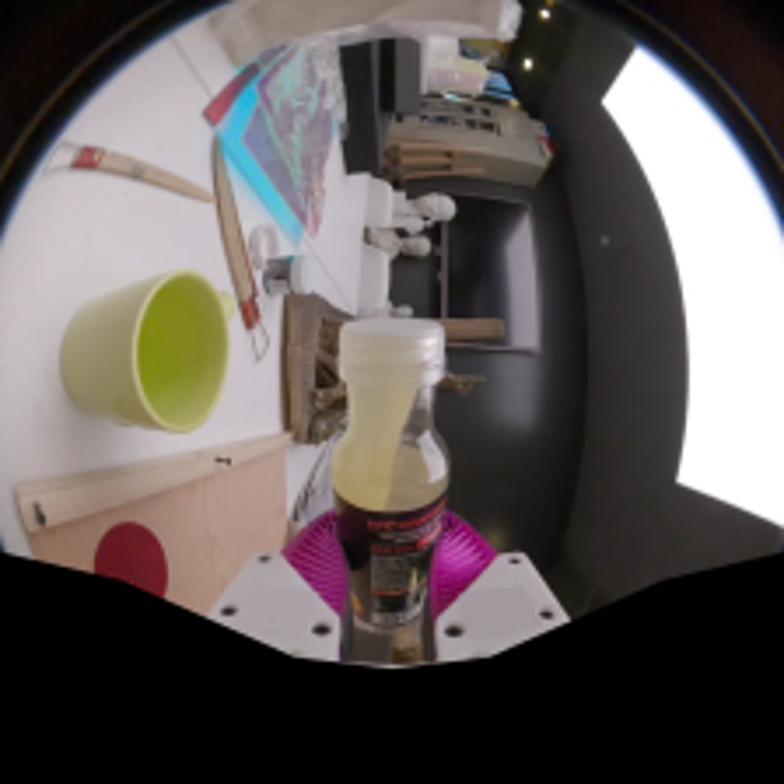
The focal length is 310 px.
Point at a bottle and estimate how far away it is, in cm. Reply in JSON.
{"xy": [390, 463], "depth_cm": 9.5}
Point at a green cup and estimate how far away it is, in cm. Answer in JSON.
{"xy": [152, 351], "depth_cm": 14.9}
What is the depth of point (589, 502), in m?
2.281
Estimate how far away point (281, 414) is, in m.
0.469
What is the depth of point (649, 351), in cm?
161.0
